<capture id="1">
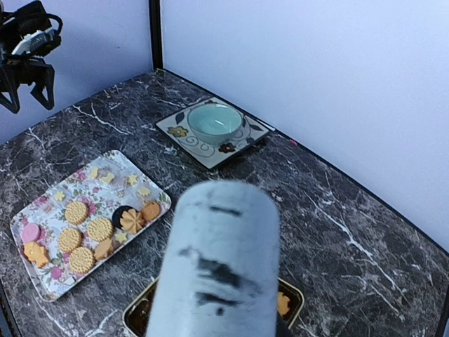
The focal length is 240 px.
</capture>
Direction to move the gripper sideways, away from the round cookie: right.
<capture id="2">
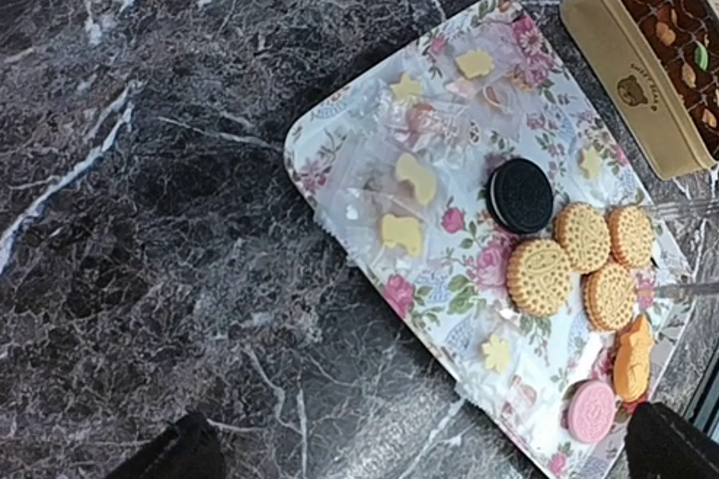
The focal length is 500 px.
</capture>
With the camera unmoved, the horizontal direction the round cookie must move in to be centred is left.
